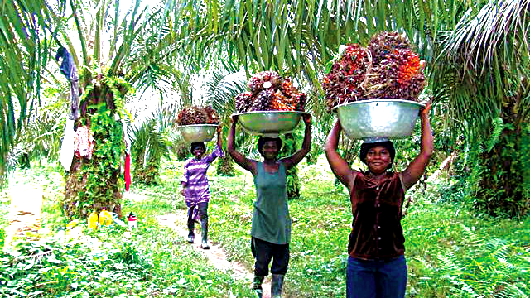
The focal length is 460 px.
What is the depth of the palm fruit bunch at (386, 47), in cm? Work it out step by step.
Edges: (370, 52), (408, 37)
Actual span ~ 22.8 cm
Apparent span = sqrt((408 - 370)**2 + (52 - 37)**2) = 41 px
Distance from the camera = focal length * actual span / apparent span = 460 * 22.8 / 41 = 255.8 cm
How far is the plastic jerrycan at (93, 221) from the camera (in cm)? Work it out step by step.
Edges: (94, 211), (92, 229)
Actual span ~ 24.0 cm
Apparent span = sqrt((94 - 92)**2 + (229 - 211)**2) = 18 px
Distance from the camera = focal length * actual span / apparent span = 460 * 24.0 / 18 = 613.3 cm
